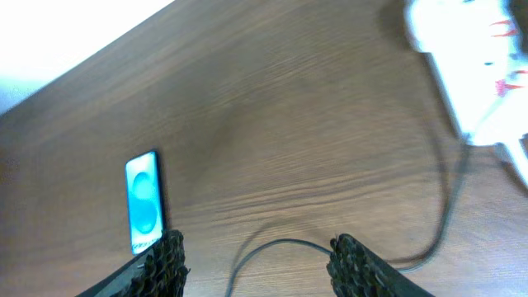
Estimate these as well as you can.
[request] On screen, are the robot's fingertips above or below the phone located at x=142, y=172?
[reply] Below
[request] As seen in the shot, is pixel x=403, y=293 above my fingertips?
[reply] No
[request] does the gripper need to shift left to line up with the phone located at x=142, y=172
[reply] Yes
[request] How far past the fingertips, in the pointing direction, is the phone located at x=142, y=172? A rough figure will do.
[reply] ~12 inches
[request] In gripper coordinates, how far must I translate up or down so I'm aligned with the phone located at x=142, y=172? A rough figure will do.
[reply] Down by 6 inches
